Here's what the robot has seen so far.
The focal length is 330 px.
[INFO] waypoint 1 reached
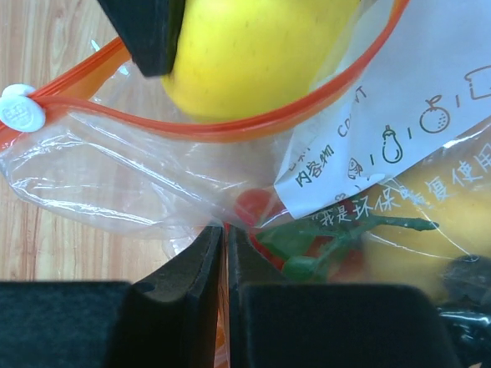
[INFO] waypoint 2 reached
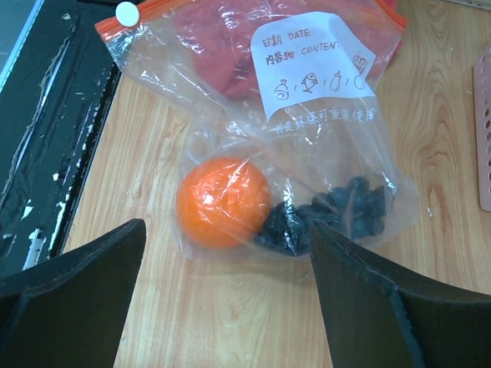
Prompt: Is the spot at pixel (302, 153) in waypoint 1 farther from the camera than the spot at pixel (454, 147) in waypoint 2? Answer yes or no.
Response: no

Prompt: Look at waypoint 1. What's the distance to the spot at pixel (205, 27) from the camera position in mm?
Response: 91

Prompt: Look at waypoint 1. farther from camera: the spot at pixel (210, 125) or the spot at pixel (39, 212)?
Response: spot at pixel (39, 212)

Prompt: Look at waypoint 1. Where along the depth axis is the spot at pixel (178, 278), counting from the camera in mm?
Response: 82

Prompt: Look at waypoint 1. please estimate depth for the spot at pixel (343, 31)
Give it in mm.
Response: 101

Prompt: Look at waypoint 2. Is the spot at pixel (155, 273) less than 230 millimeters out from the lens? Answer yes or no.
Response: no

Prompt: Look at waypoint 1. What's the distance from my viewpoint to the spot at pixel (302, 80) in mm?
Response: 102

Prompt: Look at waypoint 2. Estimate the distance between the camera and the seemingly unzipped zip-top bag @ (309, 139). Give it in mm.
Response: 223

